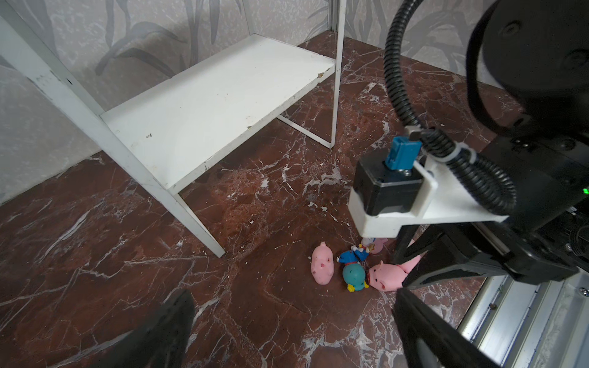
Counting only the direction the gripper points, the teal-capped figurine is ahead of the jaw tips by 130mm.
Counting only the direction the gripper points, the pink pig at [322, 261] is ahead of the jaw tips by 141mm.
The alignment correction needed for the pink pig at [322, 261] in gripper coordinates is 41mm right and 123mm down.
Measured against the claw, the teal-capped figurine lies right.
